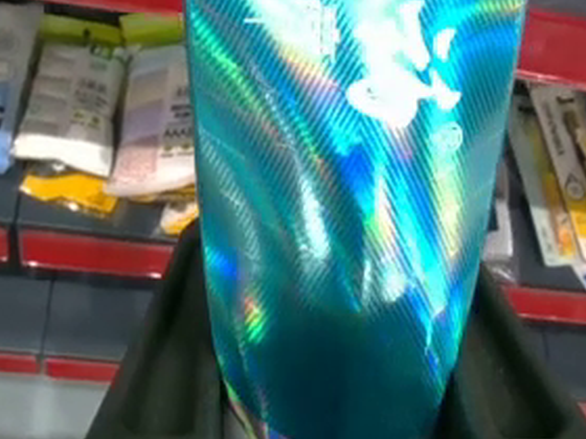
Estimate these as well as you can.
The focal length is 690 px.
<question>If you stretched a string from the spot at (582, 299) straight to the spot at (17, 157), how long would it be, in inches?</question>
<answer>~26.3 in</answer>
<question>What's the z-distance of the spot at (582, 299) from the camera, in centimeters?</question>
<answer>The camera is 83.6 cm from the spot at (582, 299).</answer>
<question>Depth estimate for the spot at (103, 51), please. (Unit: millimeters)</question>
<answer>Its depth is about 774 mm.</answer>
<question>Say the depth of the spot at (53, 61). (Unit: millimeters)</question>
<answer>Roughly 748 mm from the viewpoint.</answer>
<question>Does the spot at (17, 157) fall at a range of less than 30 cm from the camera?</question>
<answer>No</answer>
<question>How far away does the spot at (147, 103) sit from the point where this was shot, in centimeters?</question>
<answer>That's 74.3 cm.</answer>
